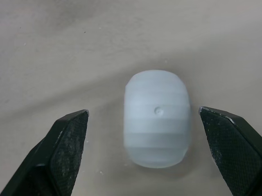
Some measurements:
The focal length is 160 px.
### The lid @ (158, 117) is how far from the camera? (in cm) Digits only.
8.6

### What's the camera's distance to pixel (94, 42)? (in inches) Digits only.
5.2

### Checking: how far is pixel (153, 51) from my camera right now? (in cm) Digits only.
12.6

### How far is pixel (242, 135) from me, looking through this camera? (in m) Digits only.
0.064

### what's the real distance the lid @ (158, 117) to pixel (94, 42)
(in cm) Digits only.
8.4

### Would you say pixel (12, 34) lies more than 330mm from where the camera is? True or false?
false

